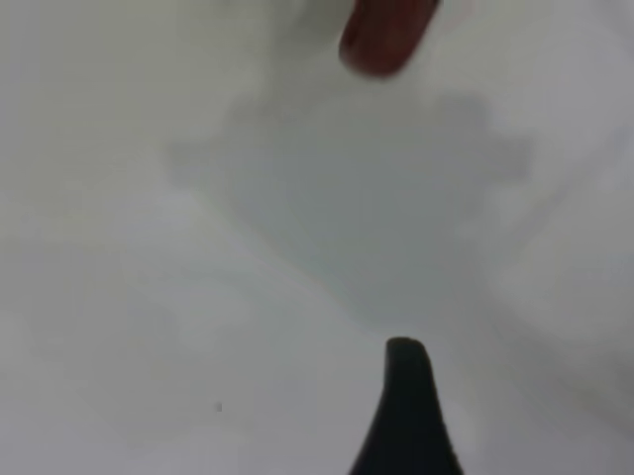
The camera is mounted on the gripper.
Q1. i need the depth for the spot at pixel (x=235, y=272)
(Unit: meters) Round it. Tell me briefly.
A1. The spot at pixel (x=235, y=272) sits 0.30 m from the camera.

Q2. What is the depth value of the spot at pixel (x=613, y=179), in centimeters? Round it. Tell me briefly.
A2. The distance from the camera to the spot at pixel (x=613, y=179) is 28 cm.

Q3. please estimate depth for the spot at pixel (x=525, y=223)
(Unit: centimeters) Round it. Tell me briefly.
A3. The spot at pixel (x=525, y=223) lies at roughly 29 cm from the camera.

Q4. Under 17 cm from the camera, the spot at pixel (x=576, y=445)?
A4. no

